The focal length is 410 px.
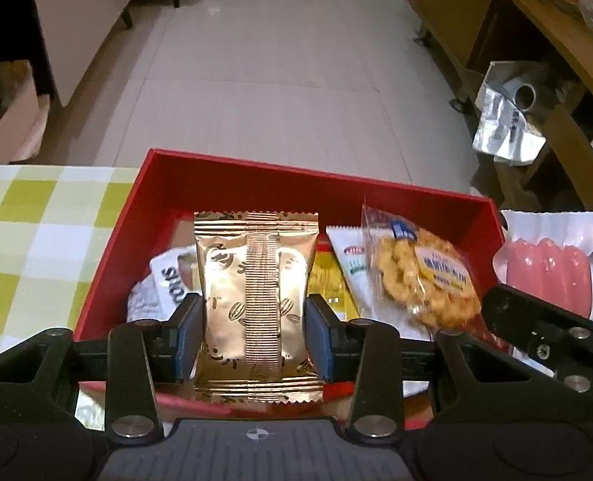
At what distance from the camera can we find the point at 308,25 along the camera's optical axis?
46.08 inches

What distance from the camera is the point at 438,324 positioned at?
9.65 inches

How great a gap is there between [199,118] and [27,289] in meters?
0.628

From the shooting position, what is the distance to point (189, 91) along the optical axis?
2.891 ft

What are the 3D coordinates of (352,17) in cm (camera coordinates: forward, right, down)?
(126.5, 21.0, -76.6)

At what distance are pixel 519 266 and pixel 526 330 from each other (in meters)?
0.042

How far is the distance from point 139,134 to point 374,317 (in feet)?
2.275

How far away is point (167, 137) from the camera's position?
30.80 inches

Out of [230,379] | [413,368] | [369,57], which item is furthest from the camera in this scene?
[369,57]

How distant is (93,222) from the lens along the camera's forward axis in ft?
1.075

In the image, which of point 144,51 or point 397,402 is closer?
point 397,402

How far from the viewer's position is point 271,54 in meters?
1.030

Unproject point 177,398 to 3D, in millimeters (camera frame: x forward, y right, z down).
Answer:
(193, -59, 82)

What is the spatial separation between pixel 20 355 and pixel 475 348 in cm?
10.4

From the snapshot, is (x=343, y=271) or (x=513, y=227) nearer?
(x=513, y=227)

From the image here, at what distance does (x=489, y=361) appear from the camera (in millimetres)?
84

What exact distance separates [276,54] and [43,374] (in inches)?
43.09

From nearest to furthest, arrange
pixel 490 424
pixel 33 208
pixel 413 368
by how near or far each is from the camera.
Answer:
pixel 490 424 → pixel 413 368 → pixel 33 208

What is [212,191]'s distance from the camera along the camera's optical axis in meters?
0.321

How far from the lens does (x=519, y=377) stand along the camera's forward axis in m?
0.076

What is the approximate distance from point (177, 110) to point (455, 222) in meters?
0.695

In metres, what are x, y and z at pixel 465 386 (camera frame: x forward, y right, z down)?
(0.072, 0.033, 0.028)

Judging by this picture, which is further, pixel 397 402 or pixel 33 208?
pixel 33 208
